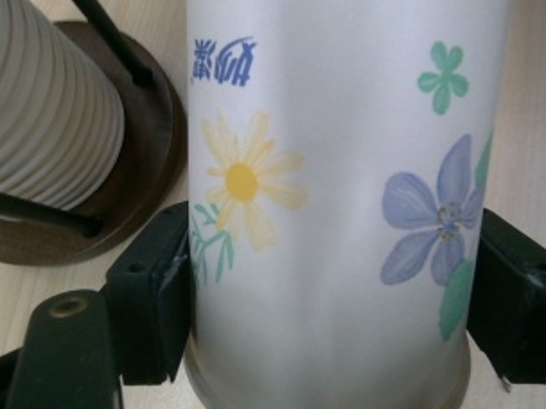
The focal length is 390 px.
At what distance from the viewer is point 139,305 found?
0.215 feet

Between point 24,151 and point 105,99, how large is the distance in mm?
40

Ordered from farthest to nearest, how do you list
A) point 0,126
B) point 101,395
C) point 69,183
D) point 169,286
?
point 69,183 → point 0,126 → point 169,286 → point 101,395

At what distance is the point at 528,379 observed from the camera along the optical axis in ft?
0.218

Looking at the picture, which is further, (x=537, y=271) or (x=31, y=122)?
(x=31, y=122)

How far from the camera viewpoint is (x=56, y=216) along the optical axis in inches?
5.06

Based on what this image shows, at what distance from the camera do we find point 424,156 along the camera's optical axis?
0.161 ft

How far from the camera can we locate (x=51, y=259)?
0.497ft

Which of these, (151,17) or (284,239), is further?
(151,17)

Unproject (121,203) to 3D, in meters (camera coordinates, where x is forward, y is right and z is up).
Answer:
(0.153, -0.059, 0.000)

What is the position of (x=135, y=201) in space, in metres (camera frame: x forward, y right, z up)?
(0.153, -0.053, 0.001)

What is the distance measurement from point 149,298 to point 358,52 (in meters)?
0.049

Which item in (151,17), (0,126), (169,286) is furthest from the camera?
(151,17)

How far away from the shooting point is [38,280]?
0.529ft

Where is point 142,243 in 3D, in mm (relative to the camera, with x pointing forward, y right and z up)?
(75, -25, -7)

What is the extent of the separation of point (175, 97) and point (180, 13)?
4.9 centimetres

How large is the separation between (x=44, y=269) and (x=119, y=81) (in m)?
0.084

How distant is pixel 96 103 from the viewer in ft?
0.460

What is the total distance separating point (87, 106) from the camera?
135mm

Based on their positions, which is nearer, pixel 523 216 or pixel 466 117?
pixel 466 117

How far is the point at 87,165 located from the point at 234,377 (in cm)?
10.9

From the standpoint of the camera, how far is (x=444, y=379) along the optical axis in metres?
0.064
